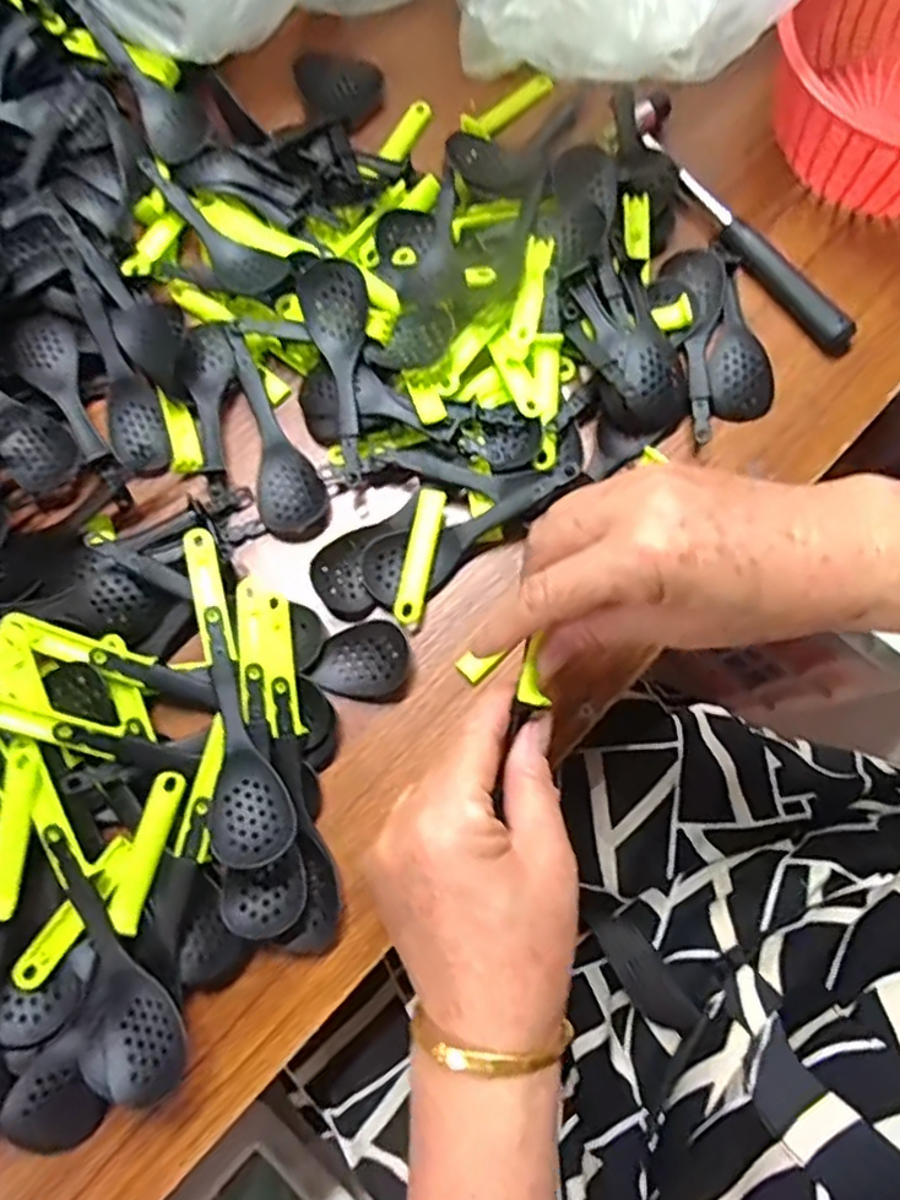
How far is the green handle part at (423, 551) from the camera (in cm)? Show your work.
Edges: (436, 488), (405, 630)
Real size parallel to the image plane ≈ 8.1 cm
Size in pixels = √((436 − 405)² + (630 − 488)²) = 145 px
Focal length ≈ 750 px
Depth = focal length × real size ÷ size in pixels = 750 × 8.1 ÷ 145 = 41.9 cm
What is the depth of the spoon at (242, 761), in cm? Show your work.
Edges: (203, 528), (260, 868)
Real size parallel to the image plane ≈ 17.6 cm
Size in pixels = √((260 − 203)² + (868 − 528)²) = 345 px
Depth = focal length × real size ÷ size in pixels = 750 × 17.6 ÷ 345 = 38.3 cm
